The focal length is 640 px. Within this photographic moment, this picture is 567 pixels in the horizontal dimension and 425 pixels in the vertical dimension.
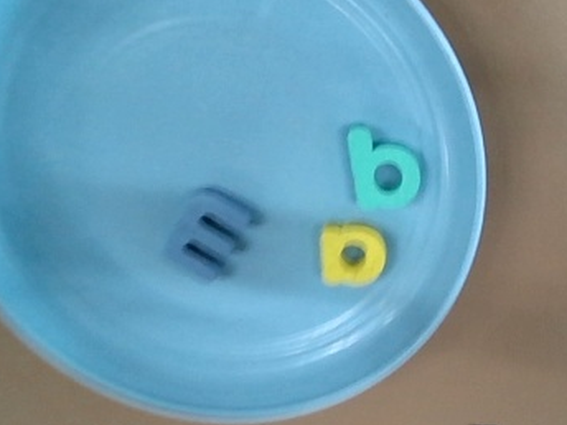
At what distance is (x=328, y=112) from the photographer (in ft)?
0.765

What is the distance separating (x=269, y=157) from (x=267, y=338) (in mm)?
80

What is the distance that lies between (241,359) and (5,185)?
4.59 inches

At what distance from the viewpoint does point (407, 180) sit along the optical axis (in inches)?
9.17

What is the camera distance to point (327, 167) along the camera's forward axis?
242mm

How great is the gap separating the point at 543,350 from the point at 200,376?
147mm

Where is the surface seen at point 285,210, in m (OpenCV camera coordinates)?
(0.002, -0.001, 0.252)

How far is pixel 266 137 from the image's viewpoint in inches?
9.49

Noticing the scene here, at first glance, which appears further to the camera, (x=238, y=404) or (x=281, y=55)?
(x=238, y=404)

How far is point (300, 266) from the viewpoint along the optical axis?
26.0 centimetres

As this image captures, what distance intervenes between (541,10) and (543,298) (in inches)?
4.57

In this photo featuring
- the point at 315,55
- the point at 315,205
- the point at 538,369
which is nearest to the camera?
the point at 315,55

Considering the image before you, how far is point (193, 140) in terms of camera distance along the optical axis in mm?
246

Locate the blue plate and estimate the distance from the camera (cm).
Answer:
[109, 50], 23.5 cm

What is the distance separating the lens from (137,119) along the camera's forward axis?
0.803ft

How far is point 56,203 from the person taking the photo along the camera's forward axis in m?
0.262

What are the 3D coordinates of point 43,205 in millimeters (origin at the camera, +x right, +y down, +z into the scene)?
(-94, -3, 261)

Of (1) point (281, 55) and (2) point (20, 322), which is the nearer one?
(1) point (281, 55)
